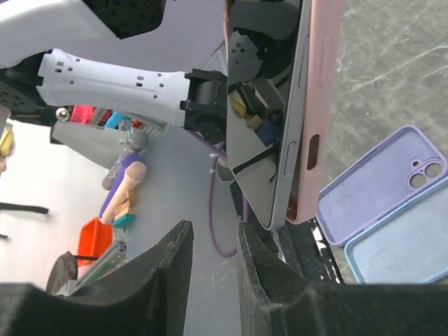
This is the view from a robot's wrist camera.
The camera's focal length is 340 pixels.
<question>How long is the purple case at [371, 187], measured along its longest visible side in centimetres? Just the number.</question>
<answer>15.3</answer>
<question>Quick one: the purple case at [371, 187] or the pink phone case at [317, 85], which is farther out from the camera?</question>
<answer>purple case</answer>
